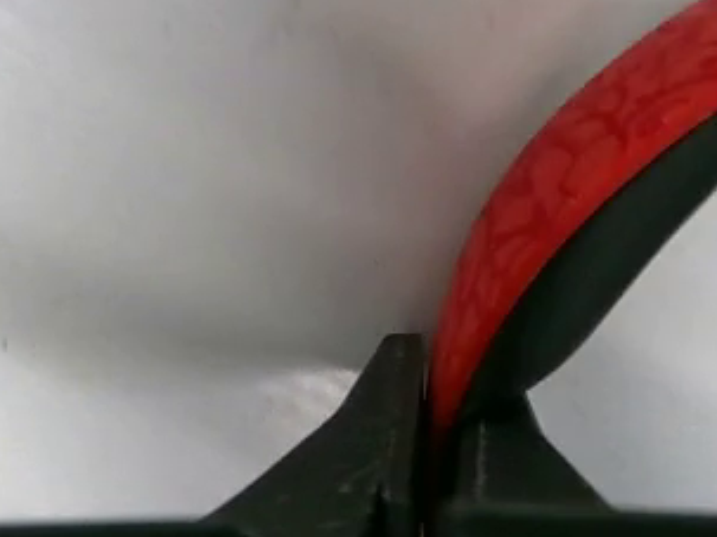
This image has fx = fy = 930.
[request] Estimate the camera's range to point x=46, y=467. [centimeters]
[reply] 15.4cm
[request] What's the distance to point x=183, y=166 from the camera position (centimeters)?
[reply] 13.6cm
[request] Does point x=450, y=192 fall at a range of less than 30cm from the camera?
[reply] yes
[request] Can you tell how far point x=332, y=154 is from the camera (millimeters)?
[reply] 138mm
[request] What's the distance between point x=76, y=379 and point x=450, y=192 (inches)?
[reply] 2.5in
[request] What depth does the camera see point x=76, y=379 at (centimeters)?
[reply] 14.8cm
